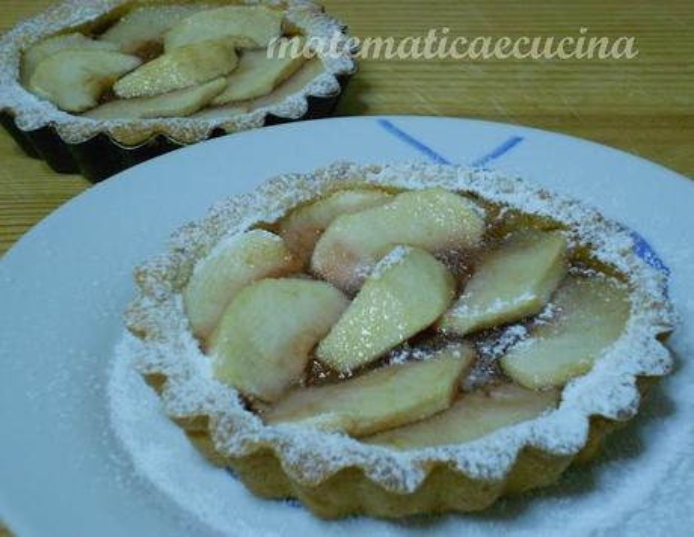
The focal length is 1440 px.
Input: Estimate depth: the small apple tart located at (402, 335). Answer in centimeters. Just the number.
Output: 32.3
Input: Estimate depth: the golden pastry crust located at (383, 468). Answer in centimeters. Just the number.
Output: 28.8
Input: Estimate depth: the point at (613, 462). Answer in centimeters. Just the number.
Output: 32.0
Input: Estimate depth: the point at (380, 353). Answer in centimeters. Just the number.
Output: 32.1
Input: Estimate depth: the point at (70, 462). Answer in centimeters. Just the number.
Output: 31.5
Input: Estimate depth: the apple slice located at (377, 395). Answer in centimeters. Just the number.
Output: 30.3
